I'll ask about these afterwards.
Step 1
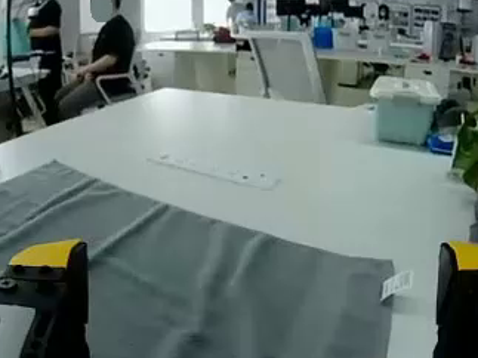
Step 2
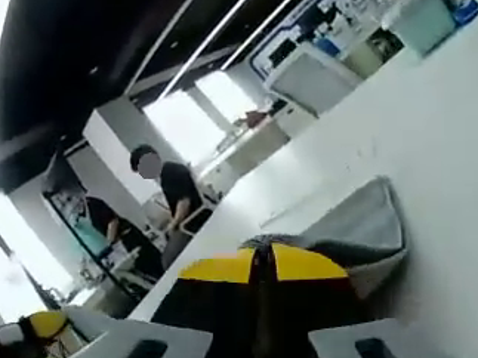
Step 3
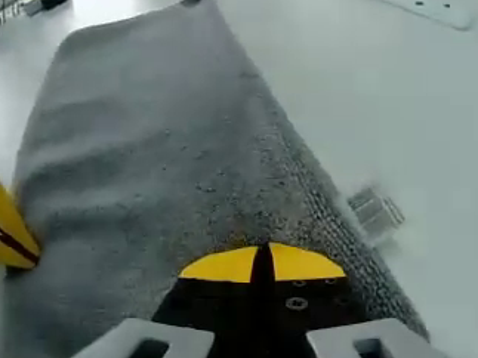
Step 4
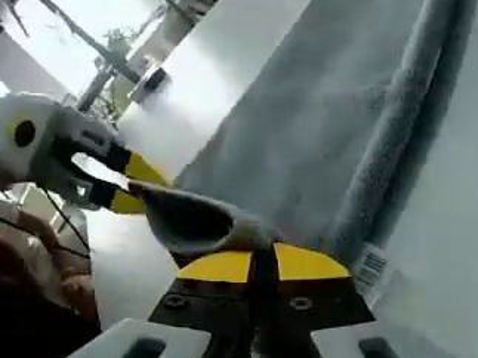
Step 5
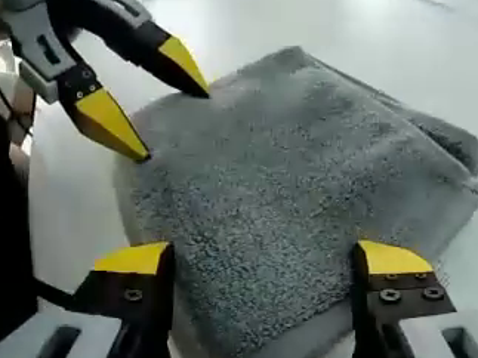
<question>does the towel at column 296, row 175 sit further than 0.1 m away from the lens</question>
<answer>yes</answer>
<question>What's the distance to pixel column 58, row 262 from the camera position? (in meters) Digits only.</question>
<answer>0.18</answer>
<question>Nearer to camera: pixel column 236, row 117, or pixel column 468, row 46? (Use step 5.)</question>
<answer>pixel column 236, row 117</answer>
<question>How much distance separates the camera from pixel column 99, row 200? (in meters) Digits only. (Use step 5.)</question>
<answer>0.21</answer>
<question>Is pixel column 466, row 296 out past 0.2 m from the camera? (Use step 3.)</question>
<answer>no</answer>
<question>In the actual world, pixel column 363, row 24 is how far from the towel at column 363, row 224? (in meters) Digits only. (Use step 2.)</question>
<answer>3.16</answer>
